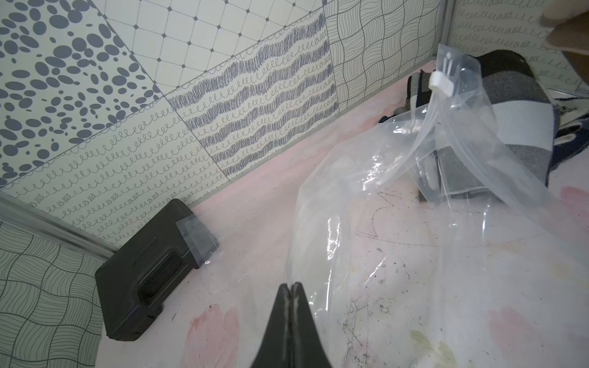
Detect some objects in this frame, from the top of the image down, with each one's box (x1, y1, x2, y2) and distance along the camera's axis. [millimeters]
striped folded cloth: [395, 50, 560, 198]; 321 mm
black plastic case: [95, 199, 210, 341]; 414 mm

